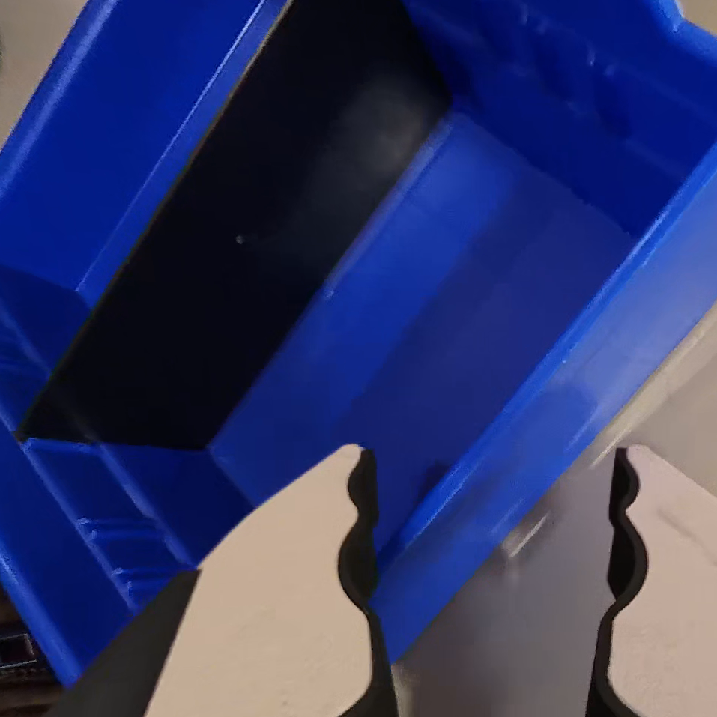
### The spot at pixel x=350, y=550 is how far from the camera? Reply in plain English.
It's about 9.6 cm away.

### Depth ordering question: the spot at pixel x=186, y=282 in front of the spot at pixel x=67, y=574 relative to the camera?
No

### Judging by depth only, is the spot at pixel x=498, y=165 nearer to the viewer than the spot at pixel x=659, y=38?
No

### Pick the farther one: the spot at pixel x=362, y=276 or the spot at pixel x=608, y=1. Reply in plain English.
The spot at pixel x=362, y=276, it's more distant.

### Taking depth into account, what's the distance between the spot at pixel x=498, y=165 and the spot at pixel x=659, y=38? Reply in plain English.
Around 12.0 cm, point to point.

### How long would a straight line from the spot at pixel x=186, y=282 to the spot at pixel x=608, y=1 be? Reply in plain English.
Just about 15.8 cm.

